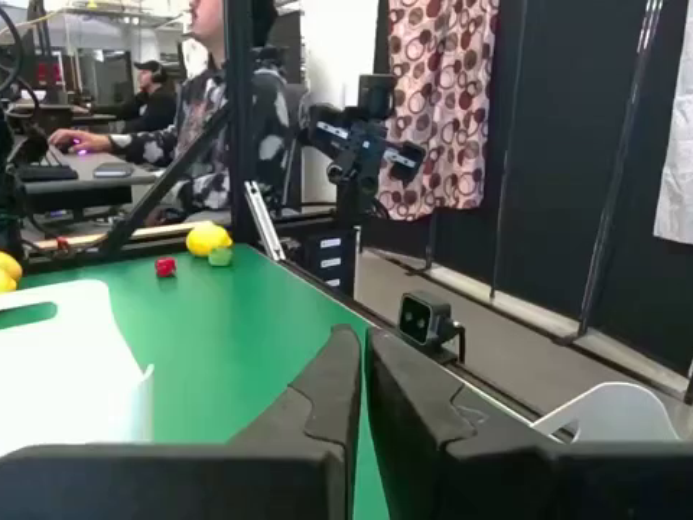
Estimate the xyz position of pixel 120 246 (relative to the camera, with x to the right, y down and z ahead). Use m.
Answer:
(-0.357, -0.022, 0.718)

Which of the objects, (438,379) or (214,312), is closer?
(438,379)

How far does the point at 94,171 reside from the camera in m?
1.13

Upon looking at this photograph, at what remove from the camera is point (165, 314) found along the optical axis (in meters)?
0.54

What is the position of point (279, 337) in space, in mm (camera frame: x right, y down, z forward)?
(-73, 83, 501)

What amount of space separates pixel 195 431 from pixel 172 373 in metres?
0.09

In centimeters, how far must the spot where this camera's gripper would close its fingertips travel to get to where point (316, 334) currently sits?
40.7

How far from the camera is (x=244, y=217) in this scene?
2.644 ft

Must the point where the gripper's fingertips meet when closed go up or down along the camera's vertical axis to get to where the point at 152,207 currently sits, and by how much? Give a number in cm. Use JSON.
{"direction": "up", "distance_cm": 10.3}

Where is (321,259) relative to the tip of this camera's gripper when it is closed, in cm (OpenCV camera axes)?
(-5.6, -2.1, 83.0)

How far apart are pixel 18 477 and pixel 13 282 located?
0.61 m

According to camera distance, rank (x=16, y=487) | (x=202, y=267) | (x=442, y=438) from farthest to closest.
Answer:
1. (x=202, y=267)
2. (x=442, y=438)
3. (x=16, y=487)

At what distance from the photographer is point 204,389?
40.2 cm

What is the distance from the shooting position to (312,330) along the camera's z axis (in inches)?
20.53

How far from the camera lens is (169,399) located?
0.39 meters

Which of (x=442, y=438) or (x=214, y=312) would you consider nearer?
(x=442, y=438)

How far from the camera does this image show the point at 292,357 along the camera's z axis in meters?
0.46

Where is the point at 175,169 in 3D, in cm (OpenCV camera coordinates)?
(-27.2, -14.3, 72.9)

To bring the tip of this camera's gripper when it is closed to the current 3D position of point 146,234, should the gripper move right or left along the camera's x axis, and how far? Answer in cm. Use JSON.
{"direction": "left", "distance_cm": 34.5}

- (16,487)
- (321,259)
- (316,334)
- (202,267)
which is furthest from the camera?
(321,259)

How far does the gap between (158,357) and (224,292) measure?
174 mm

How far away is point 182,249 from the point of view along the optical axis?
0.77m

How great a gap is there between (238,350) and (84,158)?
1.17 m

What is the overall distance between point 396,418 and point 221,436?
0.31 m

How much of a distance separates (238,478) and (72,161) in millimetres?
1484

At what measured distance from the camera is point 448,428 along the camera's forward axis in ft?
0.20

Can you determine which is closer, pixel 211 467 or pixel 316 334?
pixel 211 467
